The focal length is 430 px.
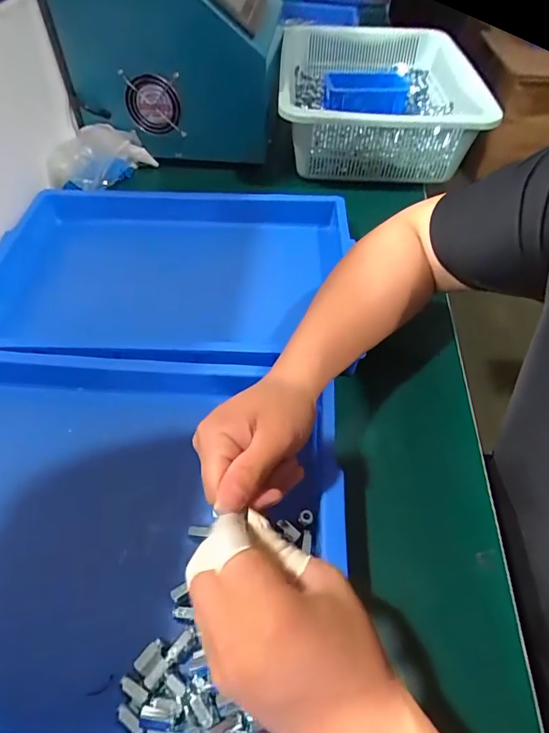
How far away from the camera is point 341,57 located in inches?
32.38

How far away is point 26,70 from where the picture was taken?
612 millimetres

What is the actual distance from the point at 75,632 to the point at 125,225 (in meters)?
0.507

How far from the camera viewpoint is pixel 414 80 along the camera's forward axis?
2.672 ft

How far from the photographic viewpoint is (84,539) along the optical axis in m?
0.358

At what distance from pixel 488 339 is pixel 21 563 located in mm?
1279

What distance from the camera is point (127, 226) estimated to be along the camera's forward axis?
24.43 inches

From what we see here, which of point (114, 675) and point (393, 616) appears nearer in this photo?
point (114, 675)

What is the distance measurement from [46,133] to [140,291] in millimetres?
307

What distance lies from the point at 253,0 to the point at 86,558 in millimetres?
767

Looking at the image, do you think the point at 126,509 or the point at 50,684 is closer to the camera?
the point at 50,684

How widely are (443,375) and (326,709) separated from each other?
12.76 inches

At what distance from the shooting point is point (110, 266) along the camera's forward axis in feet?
2.223

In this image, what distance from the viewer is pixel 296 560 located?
249 mm

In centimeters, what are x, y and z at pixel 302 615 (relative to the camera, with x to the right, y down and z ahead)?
(1.3, 11.9, 20.4)

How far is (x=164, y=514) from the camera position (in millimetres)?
362

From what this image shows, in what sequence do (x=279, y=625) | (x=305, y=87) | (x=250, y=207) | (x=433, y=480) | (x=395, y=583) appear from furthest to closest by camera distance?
(x=305, y=87) → (x=250, y=207) → (x=433, y=480) → (x=395, y=583) → (x=279, y=625)

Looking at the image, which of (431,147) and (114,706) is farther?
(431,147)

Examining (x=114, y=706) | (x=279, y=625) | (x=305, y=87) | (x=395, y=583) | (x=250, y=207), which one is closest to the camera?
(x=279, y=625)

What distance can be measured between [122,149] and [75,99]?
0.296ft

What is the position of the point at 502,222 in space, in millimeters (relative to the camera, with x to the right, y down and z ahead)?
(188, -118, 352)

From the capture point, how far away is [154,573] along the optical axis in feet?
1.095

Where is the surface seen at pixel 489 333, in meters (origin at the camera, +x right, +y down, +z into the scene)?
(0.636, -0.096, 1.265)
